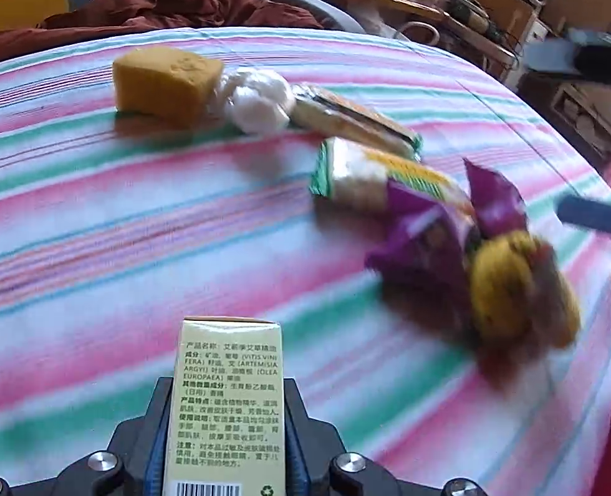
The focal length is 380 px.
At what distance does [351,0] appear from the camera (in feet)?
2.573

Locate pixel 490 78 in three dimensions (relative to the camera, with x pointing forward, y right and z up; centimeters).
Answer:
(60.6, 35.8, 31.7)

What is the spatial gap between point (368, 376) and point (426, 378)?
0.028 m

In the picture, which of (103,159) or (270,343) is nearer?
(270,343)

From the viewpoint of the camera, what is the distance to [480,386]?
0.154m

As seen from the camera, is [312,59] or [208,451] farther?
[312,59]

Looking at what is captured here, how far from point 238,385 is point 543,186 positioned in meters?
0.384

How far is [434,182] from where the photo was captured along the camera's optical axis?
0.214 metres

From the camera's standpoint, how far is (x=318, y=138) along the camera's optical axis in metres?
0.249

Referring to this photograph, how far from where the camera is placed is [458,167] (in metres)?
0.291

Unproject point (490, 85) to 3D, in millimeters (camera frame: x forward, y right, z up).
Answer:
(561, 329, 280)

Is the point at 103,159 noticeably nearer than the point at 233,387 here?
No

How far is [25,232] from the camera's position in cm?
13.5

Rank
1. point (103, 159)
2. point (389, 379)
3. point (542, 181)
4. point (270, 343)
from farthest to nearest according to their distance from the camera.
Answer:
point (542, 181) → point (103, 159) → point (389, 379) → point (270, 343)

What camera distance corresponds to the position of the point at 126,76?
0.199 meters

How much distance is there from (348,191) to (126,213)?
11.0cm

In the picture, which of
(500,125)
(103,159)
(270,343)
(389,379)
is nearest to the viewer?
(270,343)

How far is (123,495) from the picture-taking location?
5.9 cm

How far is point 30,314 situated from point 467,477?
182mm

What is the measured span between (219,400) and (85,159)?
156mm

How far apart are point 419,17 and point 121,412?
1263 millimetres

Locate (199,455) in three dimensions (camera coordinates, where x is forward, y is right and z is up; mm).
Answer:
(76, -23, -48)

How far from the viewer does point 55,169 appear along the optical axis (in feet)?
0.541
